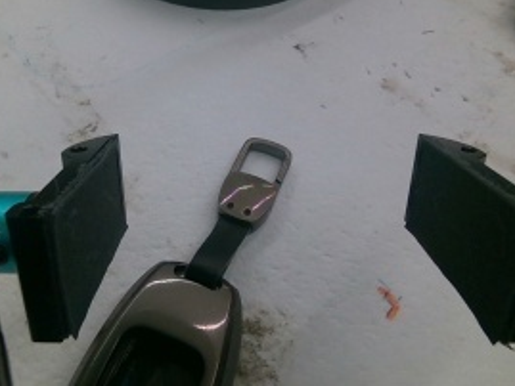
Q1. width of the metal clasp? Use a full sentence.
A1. To fit around the metal clasp, the fingers should spread 2 cm.

